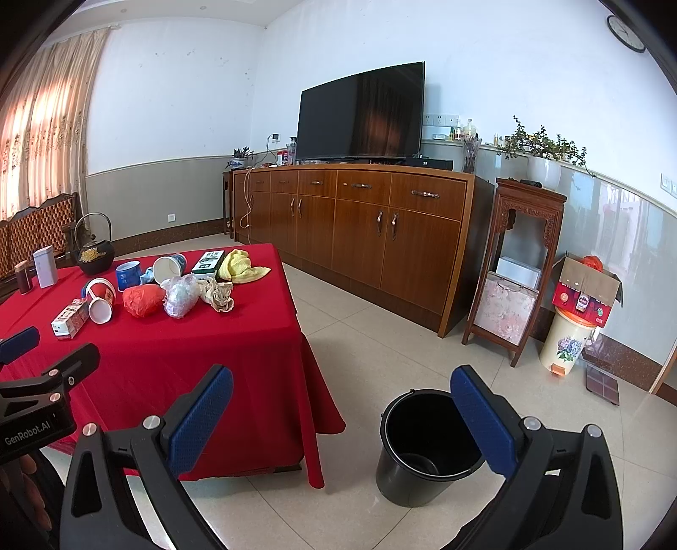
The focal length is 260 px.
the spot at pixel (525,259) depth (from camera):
45 in
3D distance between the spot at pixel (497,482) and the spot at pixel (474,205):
41 in
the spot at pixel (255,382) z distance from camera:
15 in
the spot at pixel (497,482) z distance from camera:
20 in
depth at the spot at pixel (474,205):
38 in
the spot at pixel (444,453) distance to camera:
22 in
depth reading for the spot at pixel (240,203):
92 in
